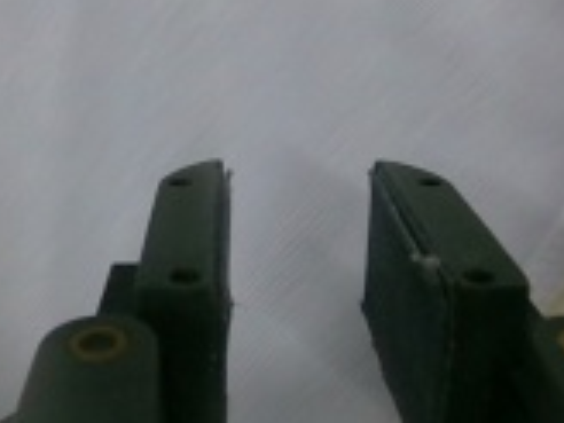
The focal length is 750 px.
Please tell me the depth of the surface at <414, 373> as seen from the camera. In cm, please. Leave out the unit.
8.5

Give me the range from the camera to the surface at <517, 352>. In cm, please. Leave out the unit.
7.6

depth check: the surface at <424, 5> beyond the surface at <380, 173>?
yes

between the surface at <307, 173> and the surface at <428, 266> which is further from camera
surface at <307, 173>

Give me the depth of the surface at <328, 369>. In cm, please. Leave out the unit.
12.8

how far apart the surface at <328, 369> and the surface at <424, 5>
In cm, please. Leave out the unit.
8.0

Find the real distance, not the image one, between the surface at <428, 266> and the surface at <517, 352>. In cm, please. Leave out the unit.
1.2

